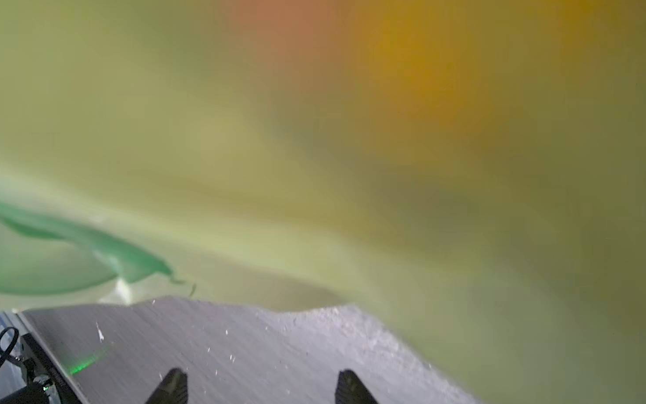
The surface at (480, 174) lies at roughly 13.0 cm from the camera.
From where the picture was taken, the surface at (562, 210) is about 12.2 cm away.
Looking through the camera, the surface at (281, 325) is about 17.6 cm away.
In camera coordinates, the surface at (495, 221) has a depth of 13.0 cm.
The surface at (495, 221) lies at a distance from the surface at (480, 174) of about 1.8 cm.
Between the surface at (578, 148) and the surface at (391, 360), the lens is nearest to the surface at (578, 148).
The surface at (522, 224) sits 12.7 cm from the camera.
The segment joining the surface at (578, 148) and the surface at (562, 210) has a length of 2.0 cm.
